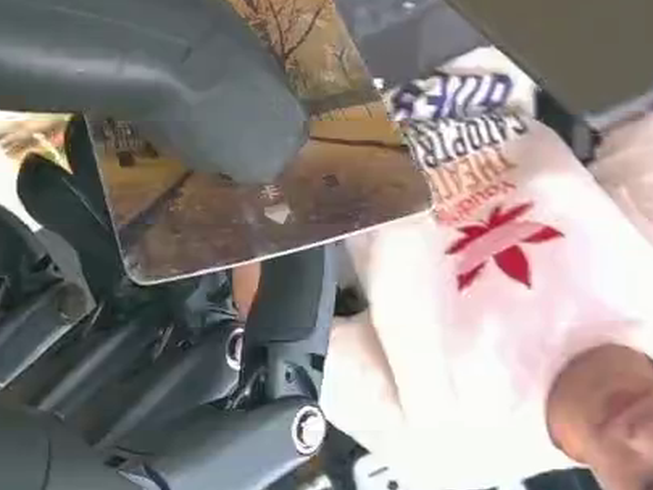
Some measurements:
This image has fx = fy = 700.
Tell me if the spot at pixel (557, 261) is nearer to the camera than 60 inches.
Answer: yes
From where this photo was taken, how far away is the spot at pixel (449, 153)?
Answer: roughly 30.8 inches
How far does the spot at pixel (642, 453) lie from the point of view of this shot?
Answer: roughly 22.9 inches
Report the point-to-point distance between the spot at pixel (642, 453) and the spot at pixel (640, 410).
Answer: roughly 1.6 inches
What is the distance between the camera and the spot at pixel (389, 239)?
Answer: roughly 29.9 inches
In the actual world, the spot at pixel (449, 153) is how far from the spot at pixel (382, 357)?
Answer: roughly 9.2 inches
